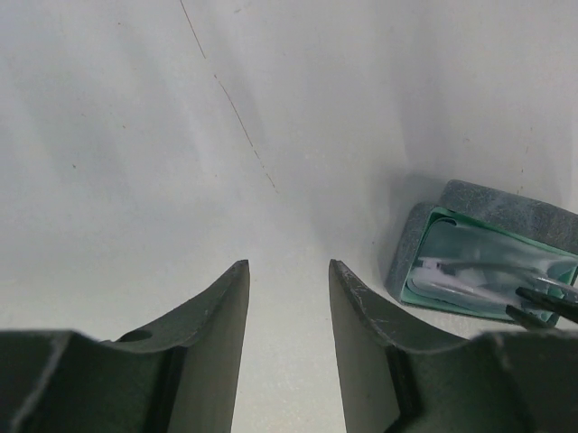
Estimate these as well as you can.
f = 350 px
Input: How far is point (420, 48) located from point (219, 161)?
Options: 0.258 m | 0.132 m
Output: 0.132 m
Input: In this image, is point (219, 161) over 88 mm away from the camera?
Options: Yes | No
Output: Yes
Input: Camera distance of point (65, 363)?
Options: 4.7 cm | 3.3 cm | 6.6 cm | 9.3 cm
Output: 3.3 cm
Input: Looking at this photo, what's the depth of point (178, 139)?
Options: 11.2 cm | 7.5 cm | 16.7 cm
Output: 16.7 cm
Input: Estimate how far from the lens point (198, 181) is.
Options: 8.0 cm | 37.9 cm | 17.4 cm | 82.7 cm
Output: 17.4 cm
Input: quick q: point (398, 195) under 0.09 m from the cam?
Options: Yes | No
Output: No
